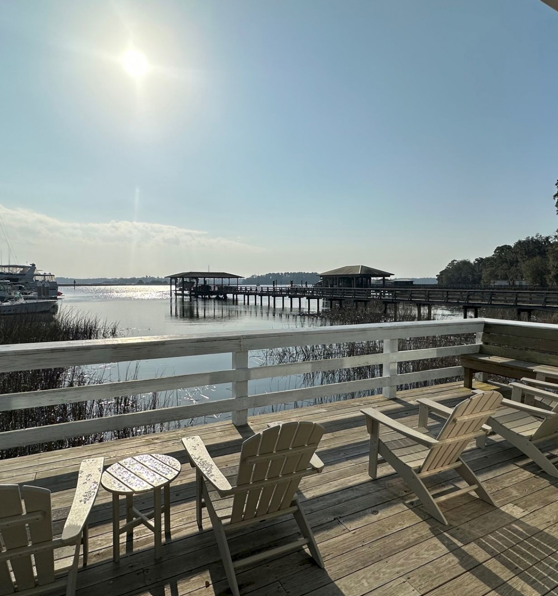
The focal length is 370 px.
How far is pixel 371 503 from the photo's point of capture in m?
2.46

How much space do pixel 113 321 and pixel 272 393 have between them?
19.7m

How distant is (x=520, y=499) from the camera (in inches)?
99.6

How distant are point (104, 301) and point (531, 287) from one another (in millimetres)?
49722

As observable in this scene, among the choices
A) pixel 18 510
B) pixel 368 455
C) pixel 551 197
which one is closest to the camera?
pixel 18 510

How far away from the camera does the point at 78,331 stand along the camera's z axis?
40.2 ft

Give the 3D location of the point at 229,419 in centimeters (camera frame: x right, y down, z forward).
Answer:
(-58, 144, 433)

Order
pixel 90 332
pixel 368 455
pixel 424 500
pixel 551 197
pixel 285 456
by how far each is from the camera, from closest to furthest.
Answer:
pixel 285 456 → pixel 424 500 → pixel 368 455 → pixel 90 332 → pixel 551 197

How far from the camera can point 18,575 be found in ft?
4.46

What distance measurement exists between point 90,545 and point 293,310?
3701cm

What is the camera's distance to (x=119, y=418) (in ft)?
10.8

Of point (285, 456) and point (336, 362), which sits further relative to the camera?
point (336, 362)

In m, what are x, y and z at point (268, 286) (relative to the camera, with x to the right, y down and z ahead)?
(-1.56, -1.81, 57.30)

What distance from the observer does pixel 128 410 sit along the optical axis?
19.5 ft

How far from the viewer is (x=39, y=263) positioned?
51457mm

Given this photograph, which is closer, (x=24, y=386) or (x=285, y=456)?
(x=285, y=456)

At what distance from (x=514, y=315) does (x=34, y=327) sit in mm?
23397

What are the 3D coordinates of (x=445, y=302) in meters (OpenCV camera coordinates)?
(10.76, 0.33, 23.28)

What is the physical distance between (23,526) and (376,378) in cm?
394

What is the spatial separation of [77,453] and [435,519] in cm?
295

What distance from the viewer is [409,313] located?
2820cm

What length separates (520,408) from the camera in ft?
10.0

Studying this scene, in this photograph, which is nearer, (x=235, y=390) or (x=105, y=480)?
(x=105, y=480)
